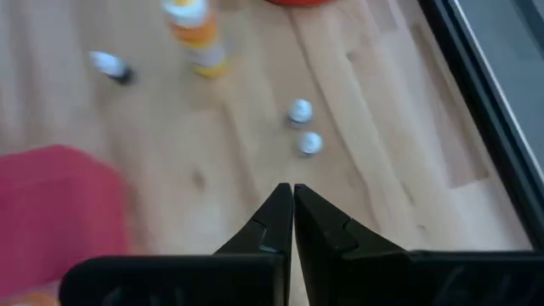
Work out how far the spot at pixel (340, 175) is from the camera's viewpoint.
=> roughly 273 millimetres
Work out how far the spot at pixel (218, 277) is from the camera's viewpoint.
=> roughly 34 millimetres
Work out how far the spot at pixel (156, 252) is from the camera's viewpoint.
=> roughly 260 millimetres
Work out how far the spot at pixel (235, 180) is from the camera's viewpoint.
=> roughly 271 millimetres
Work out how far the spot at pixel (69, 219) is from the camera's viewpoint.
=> roughly 262 millimetres
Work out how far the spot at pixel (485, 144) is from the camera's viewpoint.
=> roughly 278 millimetres
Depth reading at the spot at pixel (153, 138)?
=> roughly 277 millimetres
